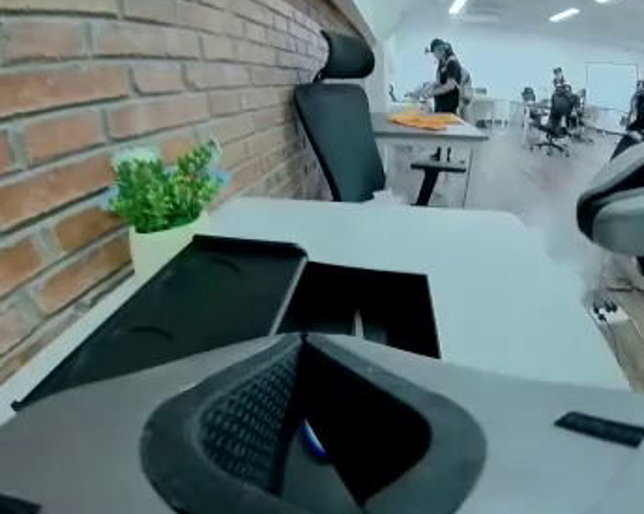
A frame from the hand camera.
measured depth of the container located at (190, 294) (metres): 0.24
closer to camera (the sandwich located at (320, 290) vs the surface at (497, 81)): No sandwich in view
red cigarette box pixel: Red cigarette box not visible
